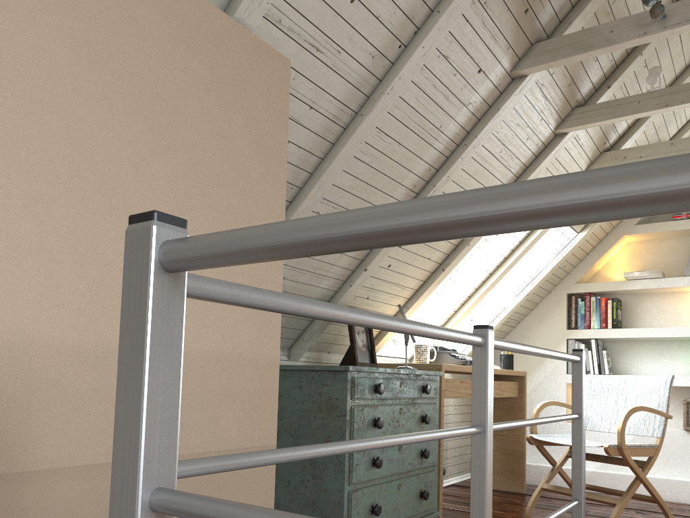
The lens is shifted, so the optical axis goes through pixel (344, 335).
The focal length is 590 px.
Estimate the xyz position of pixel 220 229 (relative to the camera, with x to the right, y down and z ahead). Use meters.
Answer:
(-0.28, -0.24, 1.34)

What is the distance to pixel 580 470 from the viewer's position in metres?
1.75

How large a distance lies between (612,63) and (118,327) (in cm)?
246

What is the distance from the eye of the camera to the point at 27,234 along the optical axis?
982 millimetres

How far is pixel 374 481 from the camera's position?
2.34m

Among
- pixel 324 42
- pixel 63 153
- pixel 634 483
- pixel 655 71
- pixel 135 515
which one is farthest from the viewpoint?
pixel 634 483

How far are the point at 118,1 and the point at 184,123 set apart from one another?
24cm

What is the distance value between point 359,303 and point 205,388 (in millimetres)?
1631

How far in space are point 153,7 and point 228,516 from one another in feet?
3.88

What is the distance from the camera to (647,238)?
418 centimetres

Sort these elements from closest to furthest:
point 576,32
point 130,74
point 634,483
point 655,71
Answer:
point 130,74 → point 576,32 → point 655,71 → point 634,483

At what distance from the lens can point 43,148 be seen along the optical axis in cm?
101

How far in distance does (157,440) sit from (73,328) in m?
0.73

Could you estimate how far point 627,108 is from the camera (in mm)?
2542

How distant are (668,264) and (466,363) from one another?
1.96m

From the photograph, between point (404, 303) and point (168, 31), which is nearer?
point (168, 31)

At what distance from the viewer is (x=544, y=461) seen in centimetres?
431

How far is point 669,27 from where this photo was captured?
1.92 meters

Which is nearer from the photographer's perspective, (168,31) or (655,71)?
(168,31)

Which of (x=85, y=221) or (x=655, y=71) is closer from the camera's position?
(x=85, y=221)

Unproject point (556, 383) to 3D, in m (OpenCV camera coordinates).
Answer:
(1.54, 0.34, 4.31)

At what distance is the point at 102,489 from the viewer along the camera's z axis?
3.56 feet

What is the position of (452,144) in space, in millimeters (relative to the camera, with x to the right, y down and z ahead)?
(425, -759, 2344)
